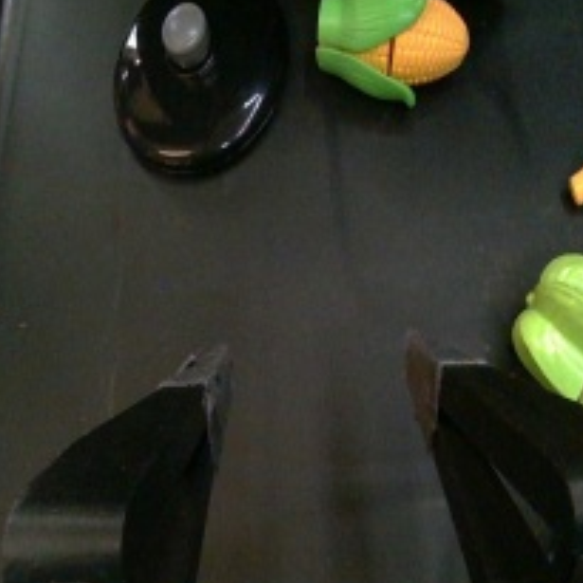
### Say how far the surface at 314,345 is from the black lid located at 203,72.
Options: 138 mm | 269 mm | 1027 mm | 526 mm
138 mm

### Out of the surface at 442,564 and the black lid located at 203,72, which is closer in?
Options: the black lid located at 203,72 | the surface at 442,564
the surface at 442,564

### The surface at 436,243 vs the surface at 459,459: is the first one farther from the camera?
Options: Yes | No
Yes

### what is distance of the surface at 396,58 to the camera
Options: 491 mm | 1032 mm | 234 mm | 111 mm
234 mm

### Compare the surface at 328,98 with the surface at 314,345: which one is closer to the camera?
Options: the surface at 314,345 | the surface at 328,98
the surface at 314,345

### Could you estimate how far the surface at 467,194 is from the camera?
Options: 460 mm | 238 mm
238 mm

